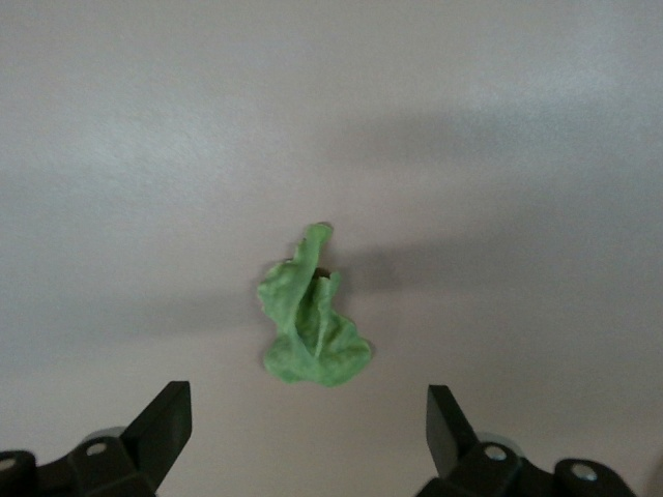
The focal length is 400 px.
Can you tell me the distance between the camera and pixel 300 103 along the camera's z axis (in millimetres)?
262

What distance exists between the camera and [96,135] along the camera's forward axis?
0.263 meters

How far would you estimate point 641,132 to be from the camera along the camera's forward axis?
0.272 m

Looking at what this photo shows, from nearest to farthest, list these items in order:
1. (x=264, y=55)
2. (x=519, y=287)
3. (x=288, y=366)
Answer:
(x=264, y=55) → (x=288, y=366) → (x=519, y=287)

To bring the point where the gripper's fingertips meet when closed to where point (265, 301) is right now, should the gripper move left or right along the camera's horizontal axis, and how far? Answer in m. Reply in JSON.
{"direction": "left", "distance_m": 0.037}

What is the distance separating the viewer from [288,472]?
0.336 m

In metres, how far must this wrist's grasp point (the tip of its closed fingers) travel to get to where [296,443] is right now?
0.191

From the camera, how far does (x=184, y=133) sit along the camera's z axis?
264mm

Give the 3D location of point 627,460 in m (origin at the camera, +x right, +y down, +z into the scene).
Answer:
(0.251, 0.178, 0.342)

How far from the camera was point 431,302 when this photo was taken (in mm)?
300

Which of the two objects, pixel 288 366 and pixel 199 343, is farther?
pixel 199 343

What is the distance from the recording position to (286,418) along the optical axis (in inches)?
12.71

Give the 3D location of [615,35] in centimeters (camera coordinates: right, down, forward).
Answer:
(18.1, -14.0, 25.7)

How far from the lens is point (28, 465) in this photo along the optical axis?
0.337 feet

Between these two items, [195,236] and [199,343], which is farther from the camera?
[199,343]

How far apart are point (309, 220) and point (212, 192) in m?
0.069

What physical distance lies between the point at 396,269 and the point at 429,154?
8.4cm

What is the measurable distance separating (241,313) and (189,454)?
5.33 inches

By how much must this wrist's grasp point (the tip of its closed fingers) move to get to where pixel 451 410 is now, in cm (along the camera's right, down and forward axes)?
(4.8, -1.1, -3.5)

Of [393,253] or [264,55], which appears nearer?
[264,55]

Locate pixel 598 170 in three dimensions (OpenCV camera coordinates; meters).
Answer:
(0.184, -0.058, 0.278)

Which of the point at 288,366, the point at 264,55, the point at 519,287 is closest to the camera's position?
the point at 264,55

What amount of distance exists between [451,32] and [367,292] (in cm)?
18.2

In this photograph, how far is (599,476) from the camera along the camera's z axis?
0.309 ft

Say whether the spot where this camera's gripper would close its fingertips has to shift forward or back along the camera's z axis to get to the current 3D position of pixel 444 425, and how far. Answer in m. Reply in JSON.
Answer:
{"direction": "back", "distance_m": 0.040}

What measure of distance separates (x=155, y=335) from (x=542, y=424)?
12.53 inches

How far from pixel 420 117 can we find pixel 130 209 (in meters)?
0.207
